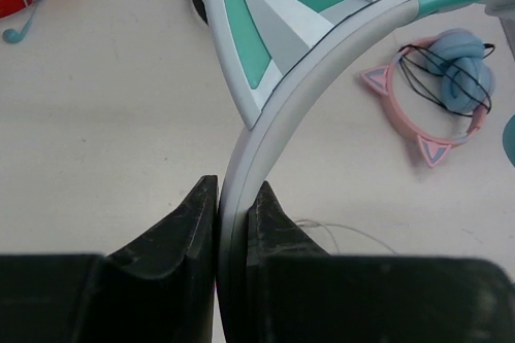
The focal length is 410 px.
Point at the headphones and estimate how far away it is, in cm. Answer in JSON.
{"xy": [453, 54], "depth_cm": 62.5}
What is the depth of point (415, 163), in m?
0.603
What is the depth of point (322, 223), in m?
0.519
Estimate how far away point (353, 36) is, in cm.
10.7
